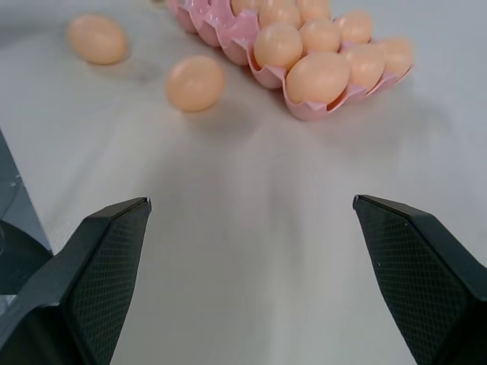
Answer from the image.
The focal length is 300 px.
Width-wise, the egg seen at 195,81 comes in at 4.5 cm.
